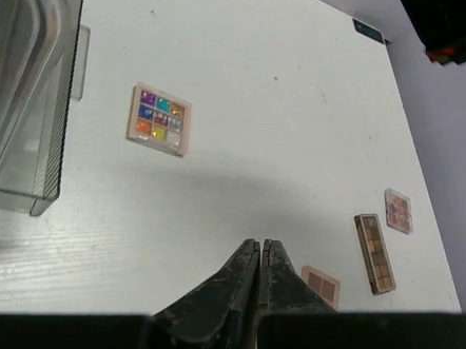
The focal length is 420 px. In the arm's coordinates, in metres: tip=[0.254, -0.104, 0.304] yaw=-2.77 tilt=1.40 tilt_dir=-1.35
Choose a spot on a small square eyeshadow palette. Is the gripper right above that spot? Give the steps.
Small square eyeshadow palette: pixel (159, 123)
Where the gripper would land: (43, 335)
Gap right in the image ≈ 0.066 m
Gap up in the image ≈ 0.243 m
Image right, in the arm's axes = (cos(yaw), sin(yaw)) = (cos(-2.77), sin(-2.77)) = (-0.932, -0.363)
Image up, in the arm's axes = (-sin(yaw), cos(yaw)) = (0.363, -0.932)
Move = gap right · image right + gap up · image up = 0.066 · (-0.932, -0.363) + 0.243 · (0.363, -0.932) = (0.027, -0.250) m
Target = tip + move = (0.254, -0.104) + (0.027, -0.250) = (0.281, -0.354) m
Distance to move = √(0.027² + (-0.250)²) = 0.251 m
Lined up (within 0.02 m)? 0.251 ≥ 0.02, so no
